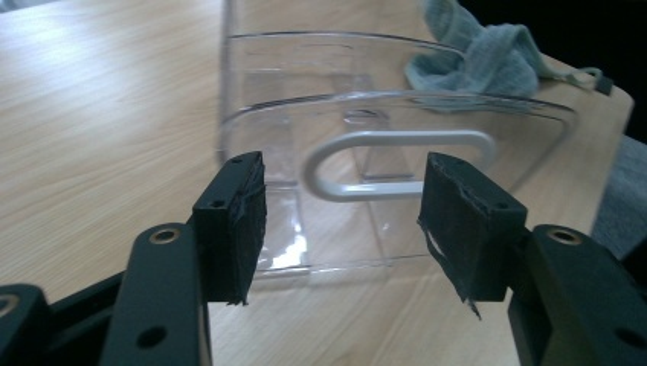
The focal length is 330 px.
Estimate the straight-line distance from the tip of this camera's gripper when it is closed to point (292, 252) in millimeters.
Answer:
138

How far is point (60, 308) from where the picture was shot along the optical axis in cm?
6.4

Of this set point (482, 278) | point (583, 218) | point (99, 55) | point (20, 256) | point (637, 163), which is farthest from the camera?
point (637, 163)

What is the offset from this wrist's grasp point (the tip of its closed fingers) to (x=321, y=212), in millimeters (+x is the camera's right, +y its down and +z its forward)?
(-6, 27, 148)

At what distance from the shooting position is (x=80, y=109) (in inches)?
11.39

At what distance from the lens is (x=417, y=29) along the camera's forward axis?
1.535ft

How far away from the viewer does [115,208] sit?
235mm

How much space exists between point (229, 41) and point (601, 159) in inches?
16.48

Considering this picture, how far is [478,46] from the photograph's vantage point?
35.5 centimetres

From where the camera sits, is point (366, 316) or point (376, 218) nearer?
point (366, 316)

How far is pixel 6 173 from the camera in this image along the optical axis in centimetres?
24.1

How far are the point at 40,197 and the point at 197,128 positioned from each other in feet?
0.40

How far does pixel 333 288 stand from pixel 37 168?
0.24 meters

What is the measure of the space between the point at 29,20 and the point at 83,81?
13.1 centimetres

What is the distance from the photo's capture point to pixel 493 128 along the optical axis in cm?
34.4

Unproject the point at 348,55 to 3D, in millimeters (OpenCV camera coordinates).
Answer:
(30, -154, 398)

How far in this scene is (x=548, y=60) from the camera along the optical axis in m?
0.46

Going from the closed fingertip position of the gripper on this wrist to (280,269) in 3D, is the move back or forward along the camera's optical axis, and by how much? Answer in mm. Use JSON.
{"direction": "forward", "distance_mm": 115}

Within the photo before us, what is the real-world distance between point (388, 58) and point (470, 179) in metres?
0.35

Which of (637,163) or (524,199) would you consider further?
(637,163)

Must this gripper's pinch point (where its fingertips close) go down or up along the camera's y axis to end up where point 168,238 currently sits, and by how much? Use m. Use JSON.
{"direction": "down", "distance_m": 0.017}

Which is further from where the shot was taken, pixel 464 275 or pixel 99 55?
pixel 99 55

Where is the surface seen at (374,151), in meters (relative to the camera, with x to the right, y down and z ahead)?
(0.046, -0.029, 0.301)

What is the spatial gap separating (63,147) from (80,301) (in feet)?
0.84

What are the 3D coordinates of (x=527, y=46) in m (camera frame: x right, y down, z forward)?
(0.231, -0.155, 0.372)

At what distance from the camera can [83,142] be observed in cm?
26.7

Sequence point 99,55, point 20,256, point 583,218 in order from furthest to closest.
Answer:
point 99,55 → point 583,218 → point 20,256
